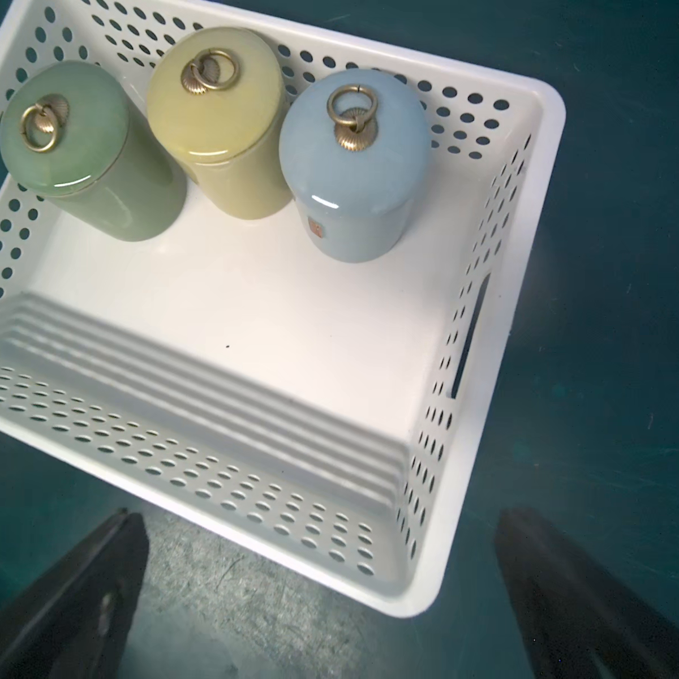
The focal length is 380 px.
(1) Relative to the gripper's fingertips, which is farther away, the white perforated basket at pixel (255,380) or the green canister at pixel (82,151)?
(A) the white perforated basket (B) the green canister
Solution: B
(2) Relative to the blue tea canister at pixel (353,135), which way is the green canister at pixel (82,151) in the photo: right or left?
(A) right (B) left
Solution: B
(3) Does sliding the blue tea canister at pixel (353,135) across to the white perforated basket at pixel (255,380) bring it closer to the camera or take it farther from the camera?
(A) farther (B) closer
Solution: A
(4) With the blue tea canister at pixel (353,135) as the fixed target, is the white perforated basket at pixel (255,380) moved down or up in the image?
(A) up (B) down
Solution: A
